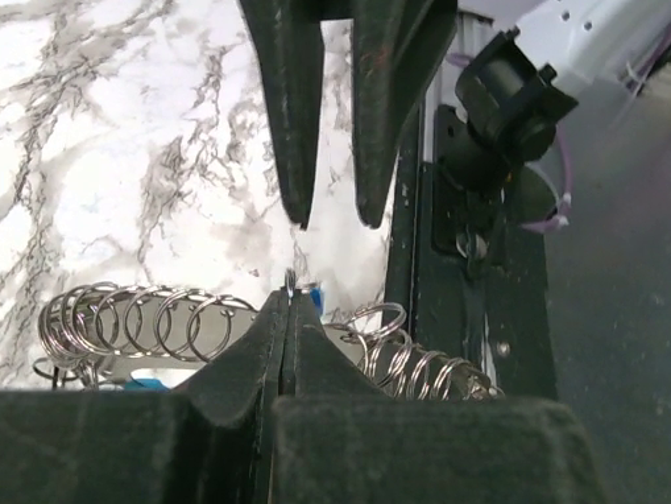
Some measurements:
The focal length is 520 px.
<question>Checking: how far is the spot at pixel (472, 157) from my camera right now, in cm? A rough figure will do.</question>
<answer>49 centimetres</answer>
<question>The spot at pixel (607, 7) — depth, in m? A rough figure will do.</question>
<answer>0.36 metres</answer>
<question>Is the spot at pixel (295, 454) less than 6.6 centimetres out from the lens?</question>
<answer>yes</answer>
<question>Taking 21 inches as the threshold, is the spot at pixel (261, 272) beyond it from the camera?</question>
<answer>no</answer>
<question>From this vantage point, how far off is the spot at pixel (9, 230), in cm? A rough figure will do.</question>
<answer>37 centimetres</answer>
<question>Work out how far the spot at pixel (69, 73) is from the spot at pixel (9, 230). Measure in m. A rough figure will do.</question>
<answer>0.18 metres</answer>
